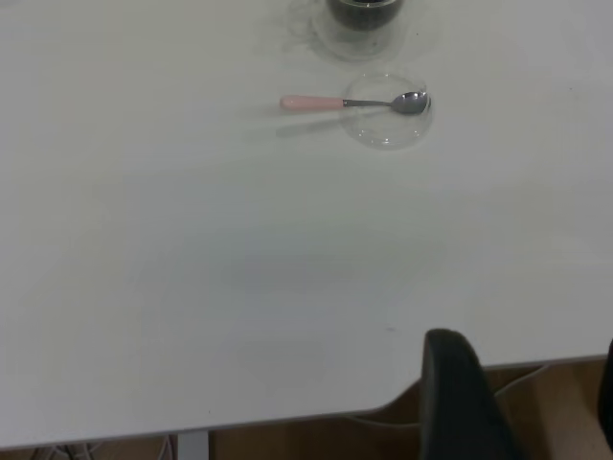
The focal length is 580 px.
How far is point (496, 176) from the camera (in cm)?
53.4
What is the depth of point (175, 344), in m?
0.46
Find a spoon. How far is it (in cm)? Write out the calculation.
Pixel: (412, 103)
Opposite edges: (282, 107), (427, 102)
Size in the image = √((427 − 282)² + (107 − 102)²) = 145 px
Physical size ≈ 13.9 cm
Depth = focal length × physical size ÷ size in the image = 580 × 13.9 ÷ 145 = 55.6 cm
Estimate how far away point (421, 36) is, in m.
0.60
